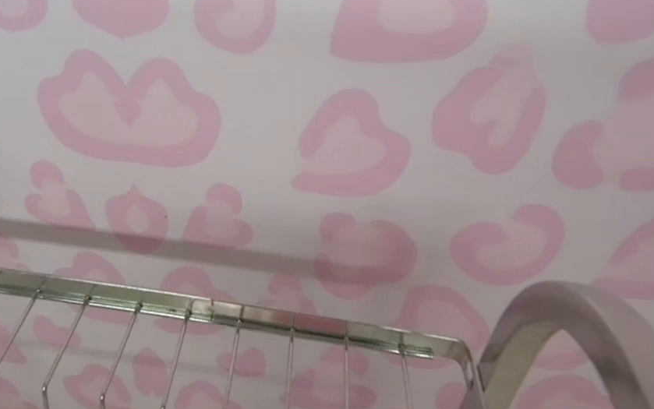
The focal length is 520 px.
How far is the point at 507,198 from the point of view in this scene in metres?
0.303

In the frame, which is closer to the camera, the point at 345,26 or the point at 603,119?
the point at 345,26

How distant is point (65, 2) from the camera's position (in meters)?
0.242

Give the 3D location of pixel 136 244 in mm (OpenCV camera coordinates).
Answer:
(-126, 24, 326)

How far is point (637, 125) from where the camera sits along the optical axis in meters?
0.278

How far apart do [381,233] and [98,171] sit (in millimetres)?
172

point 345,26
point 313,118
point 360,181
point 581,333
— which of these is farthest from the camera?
point 360,181

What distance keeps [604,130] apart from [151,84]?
22.9 cm

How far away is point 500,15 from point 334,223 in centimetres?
13.4

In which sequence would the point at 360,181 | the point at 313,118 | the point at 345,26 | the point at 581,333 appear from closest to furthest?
the point at 581,333 < the point at 345,26 < the point at 313,118 < the point at 360,181

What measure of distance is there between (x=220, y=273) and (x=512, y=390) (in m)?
0.187

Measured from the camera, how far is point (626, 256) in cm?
32.2

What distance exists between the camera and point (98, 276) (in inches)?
13.49

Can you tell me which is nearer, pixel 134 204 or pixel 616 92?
pixel 616 92

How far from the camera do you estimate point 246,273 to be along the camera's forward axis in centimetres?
33.8

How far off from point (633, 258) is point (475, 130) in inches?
4.78

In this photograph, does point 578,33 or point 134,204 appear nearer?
point 578,33

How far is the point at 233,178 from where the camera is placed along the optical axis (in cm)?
29.7

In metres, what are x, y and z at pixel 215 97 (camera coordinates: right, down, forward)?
(-0.061, -0.053, 0.271)

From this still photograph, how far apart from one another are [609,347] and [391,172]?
16.3 centimetres

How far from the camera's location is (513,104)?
27.2 centimetres

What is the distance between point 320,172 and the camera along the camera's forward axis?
29.5cm

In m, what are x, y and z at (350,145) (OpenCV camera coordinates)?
(0.010, -0.030, 0.286)
